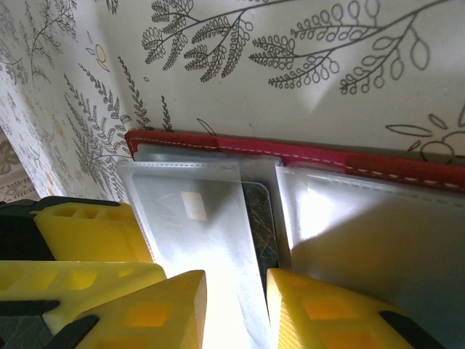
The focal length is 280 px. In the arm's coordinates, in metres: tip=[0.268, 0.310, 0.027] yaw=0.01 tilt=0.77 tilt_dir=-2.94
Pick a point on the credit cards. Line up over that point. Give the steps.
Credit cards: at (192, 217)
Where the gripper would land: (250, 270)
Error right in the image ≈ -0.024 m
Error up in the image ≈ 0.012 m
Image right, in the arm's axes = (cos(yaw), sin(yaw)) = (cos(0.01), sin(0.01)) = (1.000, 0.010)
Image up, in the arm's axes = (-sin(yaw), cos(yaw)) = (-0.010, 1.000)
Move = error right × image right + error up × image up = -0.024 × (1.000, 0.010) + 0.012 × (-0.010, 1.000) = (-0.024, 0.012) m
New position = tip + move = (0.268, 0.310) + (-0.024, 0.012) = (0.244, 0.322) m
Distance to move = √((-0.024)² + 0.012²) = 0.027 m
Lined up to begin with (within 0.02 m)? 0.027 ≥ 0.02, so no
